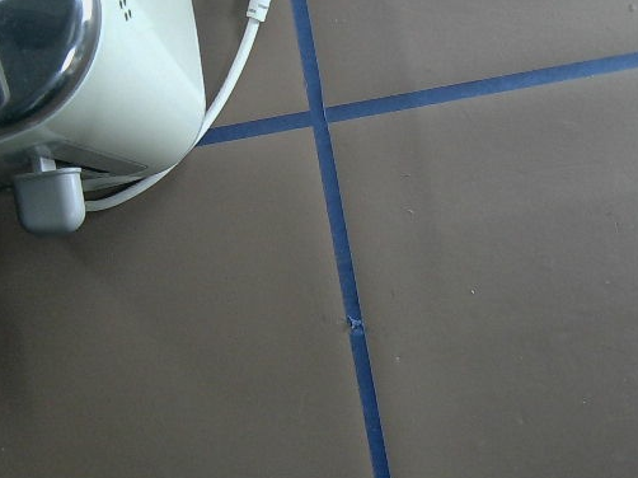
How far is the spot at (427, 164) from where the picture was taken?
37.2 centimetres
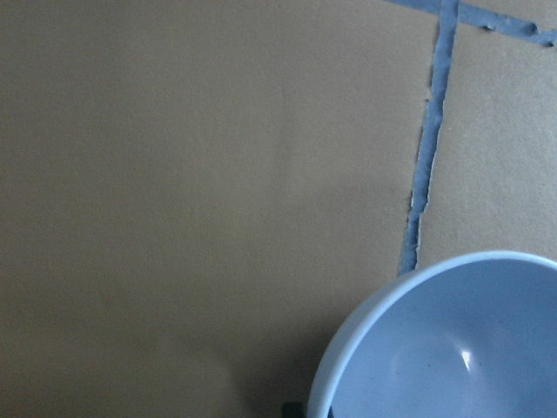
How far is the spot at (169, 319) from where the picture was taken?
17.7 centimetres
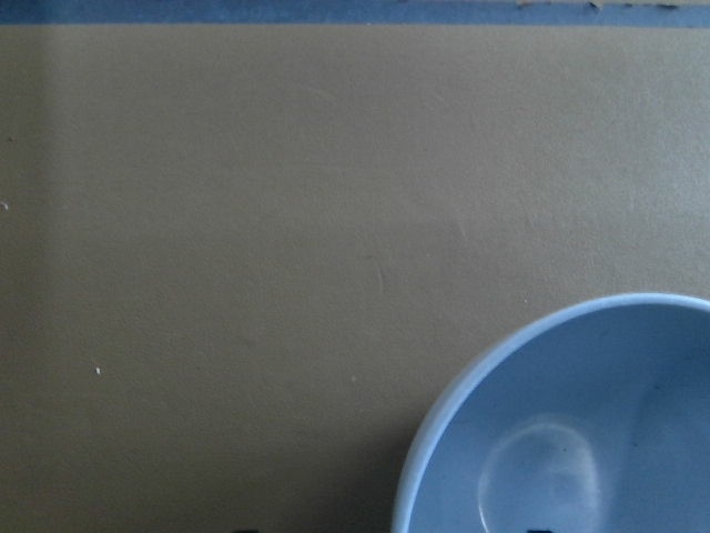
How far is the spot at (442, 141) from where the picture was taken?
19.2 centimetres
